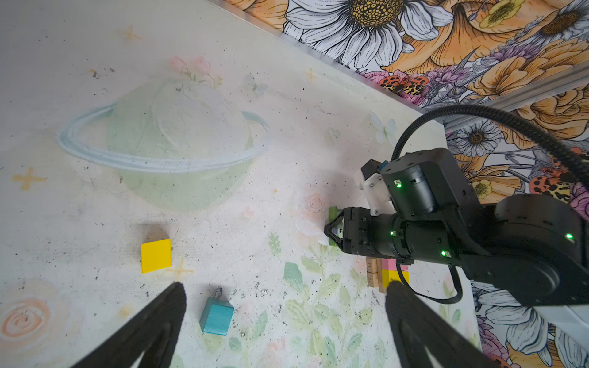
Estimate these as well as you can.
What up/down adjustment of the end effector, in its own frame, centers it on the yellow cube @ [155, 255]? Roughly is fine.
down by 10cm
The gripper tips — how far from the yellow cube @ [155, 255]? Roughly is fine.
21cm
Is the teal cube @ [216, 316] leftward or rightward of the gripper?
left
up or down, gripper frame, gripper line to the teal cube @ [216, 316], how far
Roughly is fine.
down by 17cm
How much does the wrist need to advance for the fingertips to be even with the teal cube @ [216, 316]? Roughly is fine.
10cm
